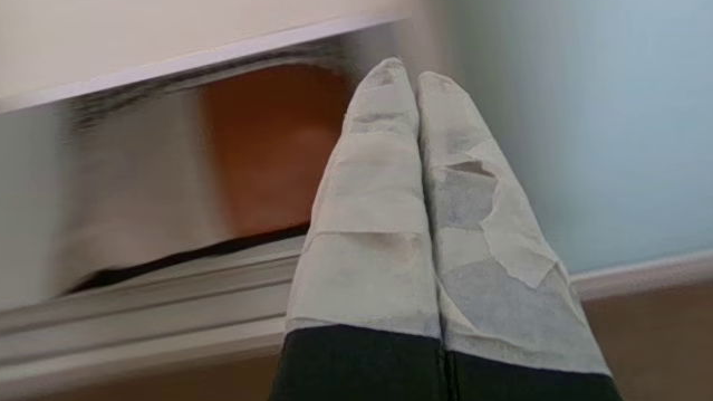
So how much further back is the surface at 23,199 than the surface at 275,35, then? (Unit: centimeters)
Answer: Approx. 58.1 cm
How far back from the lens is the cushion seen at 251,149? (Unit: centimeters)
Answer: Approx. 86.4 cm
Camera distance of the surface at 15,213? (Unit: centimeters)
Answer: Approx. 104.7 cm
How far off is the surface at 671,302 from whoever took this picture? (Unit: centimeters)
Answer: Approx. 91.8 cm
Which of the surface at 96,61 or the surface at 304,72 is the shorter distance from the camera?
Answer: The surface at 96,61
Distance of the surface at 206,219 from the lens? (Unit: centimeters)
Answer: Approx. 86.5 cm
